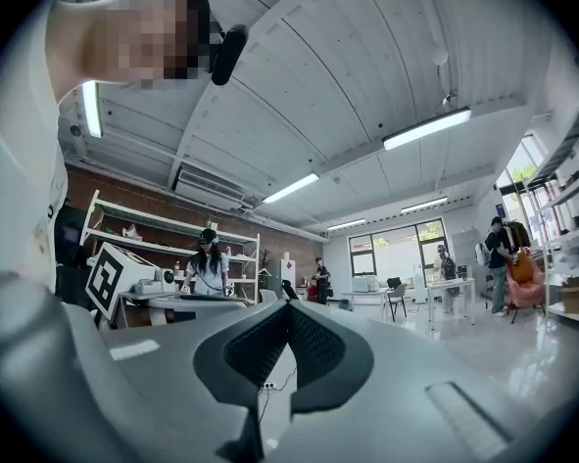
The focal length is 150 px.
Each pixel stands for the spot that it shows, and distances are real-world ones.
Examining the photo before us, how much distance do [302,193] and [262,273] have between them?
6.755 feet

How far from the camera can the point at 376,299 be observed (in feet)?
9.705

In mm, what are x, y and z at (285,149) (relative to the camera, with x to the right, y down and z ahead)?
(-61, -1211, 2011)

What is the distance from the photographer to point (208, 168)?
7.327 ft

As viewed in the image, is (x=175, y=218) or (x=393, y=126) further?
(x=175, y=218)

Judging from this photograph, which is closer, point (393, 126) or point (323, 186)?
point (393, 126)

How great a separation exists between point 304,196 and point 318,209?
35.03 inches

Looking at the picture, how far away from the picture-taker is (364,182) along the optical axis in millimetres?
2742

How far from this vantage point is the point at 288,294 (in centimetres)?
316.6

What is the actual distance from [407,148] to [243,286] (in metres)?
4.166

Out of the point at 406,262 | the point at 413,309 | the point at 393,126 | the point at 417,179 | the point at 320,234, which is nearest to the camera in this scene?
the point at 393,126

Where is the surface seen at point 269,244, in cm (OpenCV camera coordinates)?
(-56.1, 36.5, 420.1)

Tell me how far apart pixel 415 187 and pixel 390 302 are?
8.705ft

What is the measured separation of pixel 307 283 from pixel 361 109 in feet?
15.843

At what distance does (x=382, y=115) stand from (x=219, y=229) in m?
3.568

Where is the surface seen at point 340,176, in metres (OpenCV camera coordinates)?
(0.959, -1.037, 2.609)

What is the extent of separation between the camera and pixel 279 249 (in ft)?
14.585

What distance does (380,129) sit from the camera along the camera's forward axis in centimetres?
154.2

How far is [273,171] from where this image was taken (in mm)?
2523

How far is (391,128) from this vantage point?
148.8 cm

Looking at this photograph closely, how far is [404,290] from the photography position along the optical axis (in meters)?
2.559

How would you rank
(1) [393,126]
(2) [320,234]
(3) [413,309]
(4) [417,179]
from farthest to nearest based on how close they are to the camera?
(2) [320,234], (3) [413,309], (4) [417,179], (1) [393,126]

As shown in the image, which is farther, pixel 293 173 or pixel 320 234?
pixel 320 234
